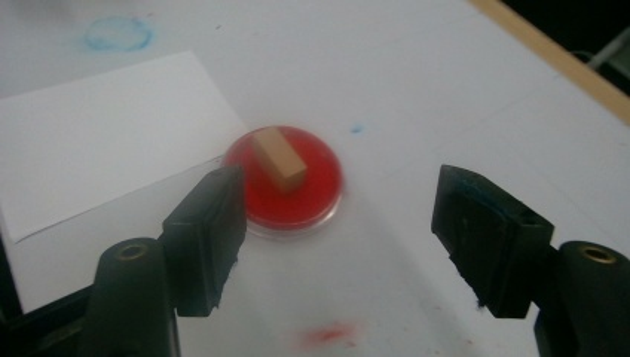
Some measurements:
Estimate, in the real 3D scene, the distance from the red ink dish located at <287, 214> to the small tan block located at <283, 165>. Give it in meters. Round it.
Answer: 0.03 m
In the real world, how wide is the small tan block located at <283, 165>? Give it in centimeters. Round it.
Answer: 2 cm
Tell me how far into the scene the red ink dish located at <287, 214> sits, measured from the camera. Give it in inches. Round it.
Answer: 7 in
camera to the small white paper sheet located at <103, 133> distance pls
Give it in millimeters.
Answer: 210 mm
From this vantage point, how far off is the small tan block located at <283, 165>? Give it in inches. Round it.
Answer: 7 in
